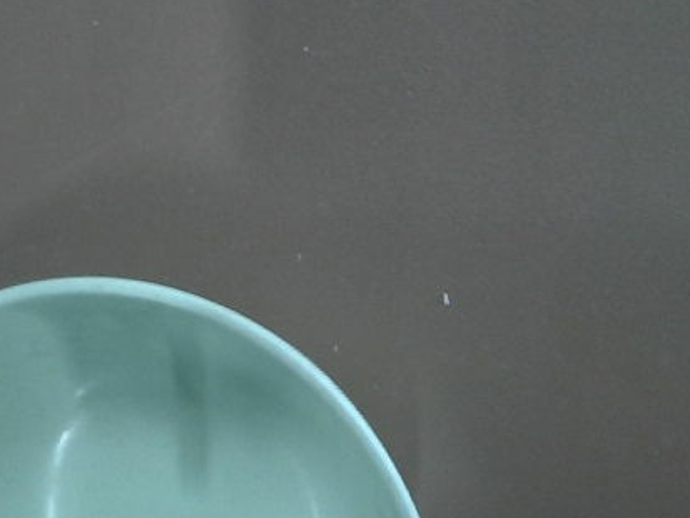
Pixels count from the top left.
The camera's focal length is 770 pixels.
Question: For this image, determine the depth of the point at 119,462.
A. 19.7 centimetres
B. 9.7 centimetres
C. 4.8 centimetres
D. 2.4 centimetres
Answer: A. 19.7 centimetres

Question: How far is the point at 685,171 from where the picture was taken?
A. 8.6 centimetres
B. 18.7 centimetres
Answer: B. 18.7 centimetres

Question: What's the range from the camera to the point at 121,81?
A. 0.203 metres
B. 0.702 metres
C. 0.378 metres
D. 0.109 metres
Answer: A. 0.203 metres

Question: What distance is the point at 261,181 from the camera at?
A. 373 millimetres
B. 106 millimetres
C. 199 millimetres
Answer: C. 199 millimetres

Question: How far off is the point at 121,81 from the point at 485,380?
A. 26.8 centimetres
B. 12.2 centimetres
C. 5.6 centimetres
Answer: B. 12.2 centimetres

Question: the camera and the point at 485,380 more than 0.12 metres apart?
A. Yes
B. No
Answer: A. Yes

